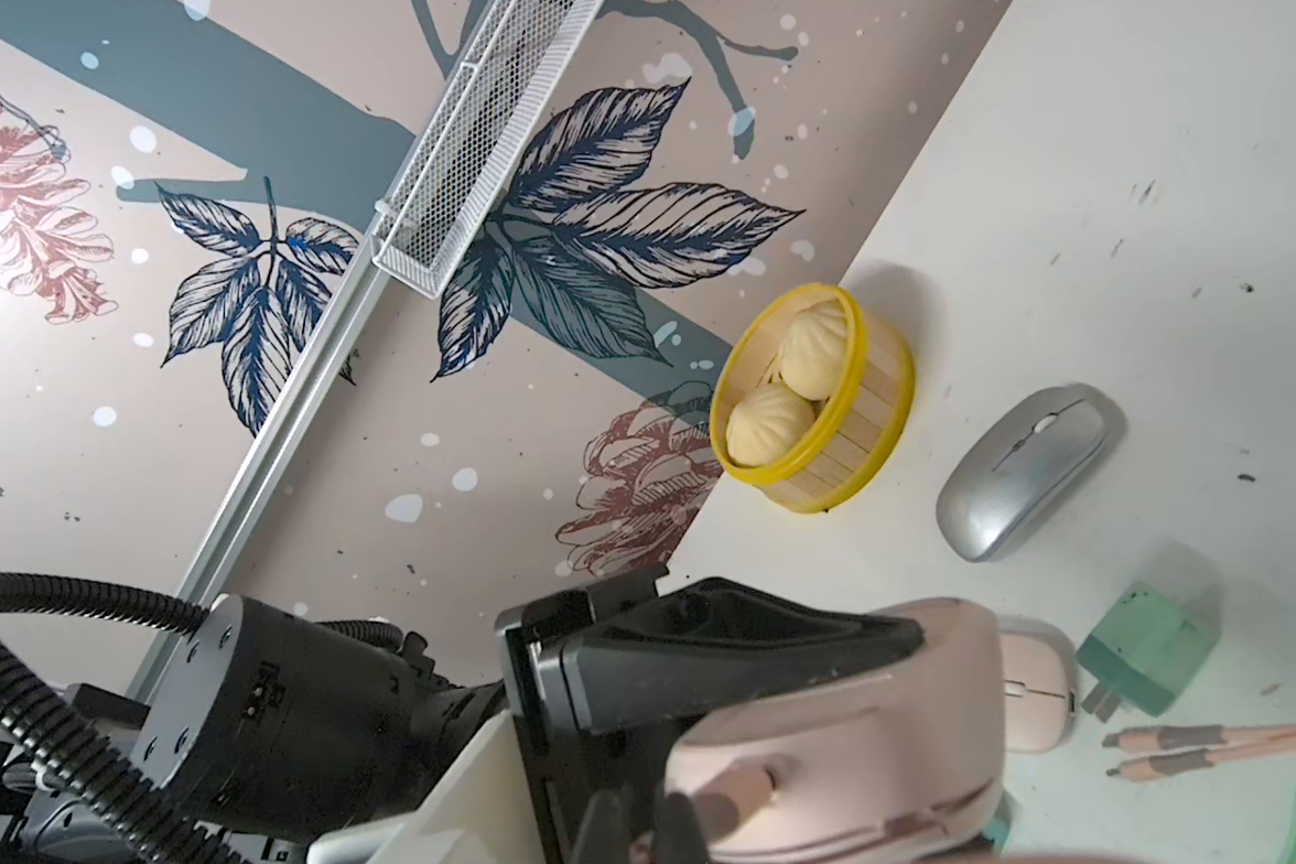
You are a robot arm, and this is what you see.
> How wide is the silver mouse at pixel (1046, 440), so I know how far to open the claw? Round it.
2 inches
